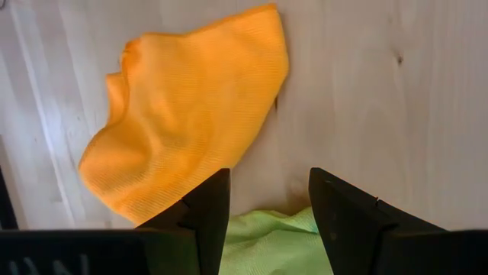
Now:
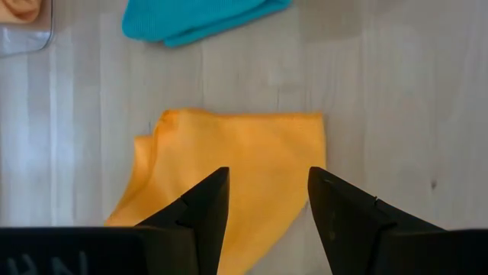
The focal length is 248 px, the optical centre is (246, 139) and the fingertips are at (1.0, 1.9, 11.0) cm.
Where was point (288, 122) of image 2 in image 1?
[244, 21]
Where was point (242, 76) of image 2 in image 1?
out of view
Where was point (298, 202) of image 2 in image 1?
[265, 102]
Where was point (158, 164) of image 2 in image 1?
[131, 99]
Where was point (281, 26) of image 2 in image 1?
out of view
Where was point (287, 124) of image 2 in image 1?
[244, 24]
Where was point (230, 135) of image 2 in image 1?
[192, 51]
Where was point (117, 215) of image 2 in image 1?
[96, 145]
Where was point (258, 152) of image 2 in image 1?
[220, 62]
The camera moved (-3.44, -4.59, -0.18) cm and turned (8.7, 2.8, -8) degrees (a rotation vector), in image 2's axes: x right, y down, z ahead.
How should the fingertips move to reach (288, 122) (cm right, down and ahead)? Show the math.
Match in image 1: (244, 21)
Lens distortion: small
With the camera's turn undone = (244, 21) rotated by (-8.7, -2.8, 8) degrees = (245, 64)
Parallax in y = 64 - 122 = -58 px
Pixels from centre = 64 - 139 = -75 px
Depth = (focal length * move down - pixels from centre * move ahead) / parallax = (248 * (-4.59) - (-75) * (-0.18)) / (-58) = (-1138.32 - 13.5) / (-58) = -1151.82 / (-58) = 19.9 cm
Right of the camera = (x - centre x) * depth / focal length = (288 - 246) * 19.9 / 248 = 3.4 cm
Down from the camera = (y - centre y) * depth / focal length = (122 - 139) * 19.9 / 248 = -1.4 cm
Offset = (right, down, depth) - fingertips = (3.4, -1.4, 19.9) - (1.0, 1.9, 11.0) = (2.4, -3.3, 8.9) cm
Between the fingers? no
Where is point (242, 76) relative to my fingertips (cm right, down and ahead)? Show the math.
Match in image 1: out of view, so can't triangulate
Estimated depth ≈ 22.6 cm
Right of the camera = (x - centre x) * depth / focal length = (242 - 246) * 22.6 / 248 = -0.4 cm
Down from the camera = (y - centre y) * depth / focal length = (76 - 139) * 22.6 / 248 = -5.7 cm
Offset = (right, down, depth) - fingertips = (-0.4, -5.7, 22.6) - (1.0, 1.9, 11.0) = (-1.4, -7.6, 11.6) cm
Between the fingers? no
